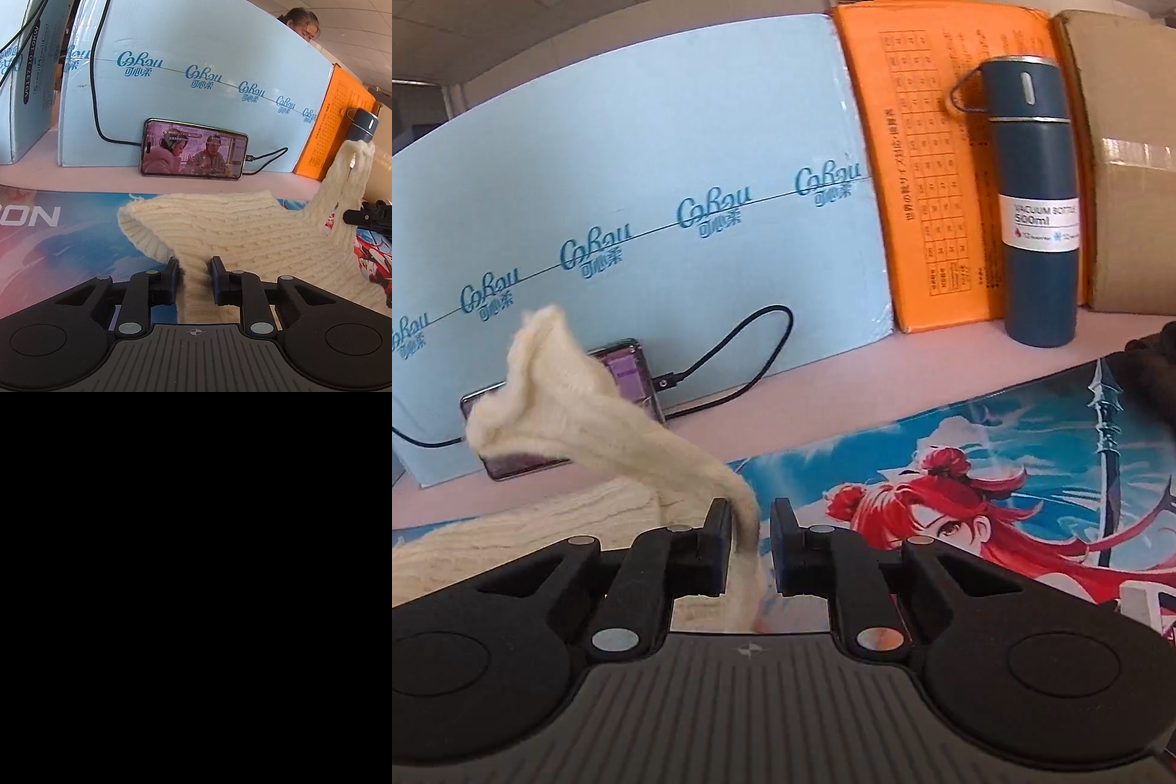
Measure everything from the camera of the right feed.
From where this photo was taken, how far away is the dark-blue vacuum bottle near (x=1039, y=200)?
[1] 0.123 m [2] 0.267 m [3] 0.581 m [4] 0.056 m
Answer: 2
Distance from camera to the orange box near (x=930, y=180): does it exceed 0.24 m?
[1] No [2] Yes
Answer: 2
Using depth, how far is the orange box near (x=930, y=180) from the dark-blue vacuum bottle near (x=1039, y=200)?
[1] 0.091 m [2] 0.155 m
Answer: 1
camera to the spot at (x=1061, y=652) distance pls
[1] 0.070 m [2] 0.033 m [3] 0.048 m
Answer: 3
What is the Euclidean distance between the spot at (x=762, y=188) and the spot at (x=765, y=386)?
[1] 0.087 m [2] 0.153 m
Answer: 2
